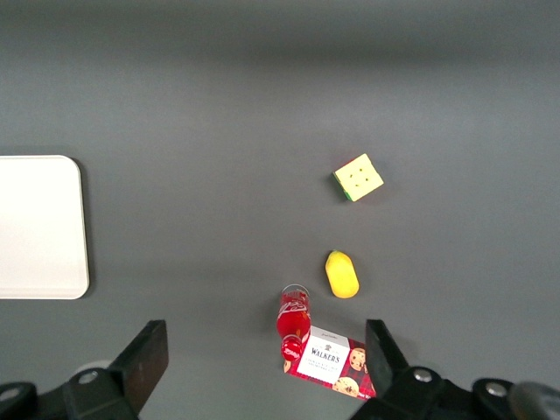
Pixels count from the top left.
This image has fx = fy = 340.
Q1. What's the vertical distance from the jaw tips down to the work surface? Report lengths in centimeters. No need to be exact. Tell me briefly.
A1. I'd estimate 45 centimetres.

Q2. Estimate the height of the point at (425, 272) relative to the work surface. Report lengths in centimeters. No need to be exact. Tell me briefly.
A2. It's 0 centimetres up.

